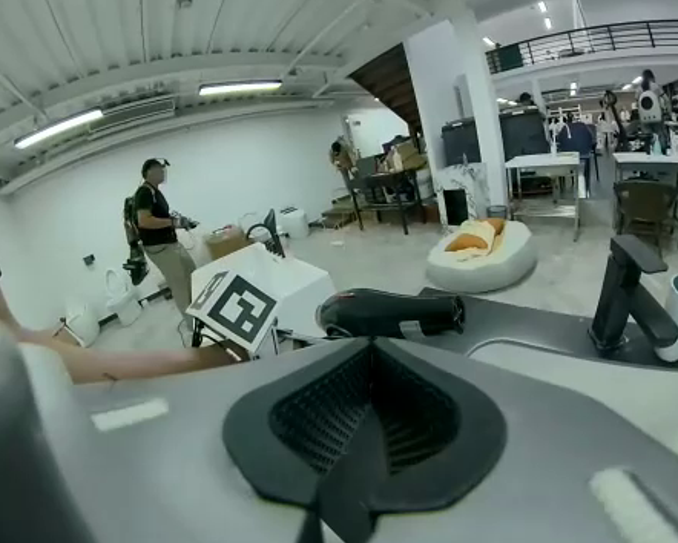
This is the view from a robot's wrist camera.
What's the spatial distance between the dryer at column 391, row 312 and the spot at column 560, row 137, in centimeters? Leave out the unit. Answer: 295.6
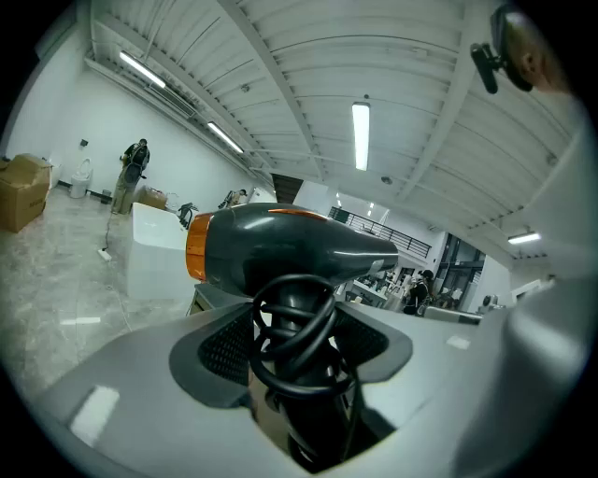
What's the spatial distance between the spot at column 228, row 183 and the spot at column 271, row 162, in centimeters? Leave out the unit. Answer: 186.7
